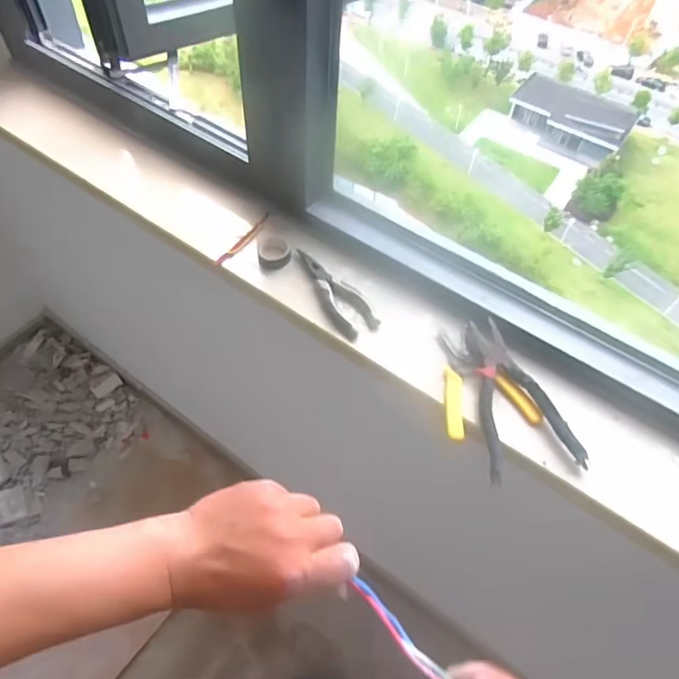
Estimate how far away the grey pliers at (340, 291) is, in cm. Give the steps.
Opposite edges: (296, 250), (357, 337)
Real span parallel to the image plane ≈ 13.9 cm
Span in pixels = √((357 - 296)² + (337 - 250)²) = 106 px
Focal length ≈ 530 px
Depth = focal length · real span / span in pixels = 530 · 13.9 / 106 = 69.5 cm
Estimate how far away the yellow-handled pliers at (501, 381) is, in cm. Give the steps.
Opposite edges: (448, 335), (449, 435)
Real span parallel to the image plane ≈ 11.9 cm
Span in pixels = √((449 - 448)² + (435 - 335)²) = 100 px
Depth = focal length · real span / span in pixels = 530 · 11.9 / 100 = 63.1 cm
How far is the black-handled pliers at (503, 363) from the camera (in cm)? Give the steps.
Opposite edges: (468, 323), (496, 470)
Real span parallel to the image plane ≈ 17.3 cm
Span in pixels = √((496 - 468)² + (470 - 323)²) = 150 px
Depth = focal length · real span / span in pixels = 530 · 17.3 / 150 = 61.1 cm
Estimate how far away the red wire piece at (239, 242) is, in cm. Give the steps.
Opposite edges: (218, 265), (269, 215)
Real span parallel to the image plane ≈ 10.1 cm
Span in pixels = √((269 - 218)² + (265 - 215)²) = 71 px
Depth = focal length · real span / span in pixels = 530 · 10.1 / 71 = 75.4 cm
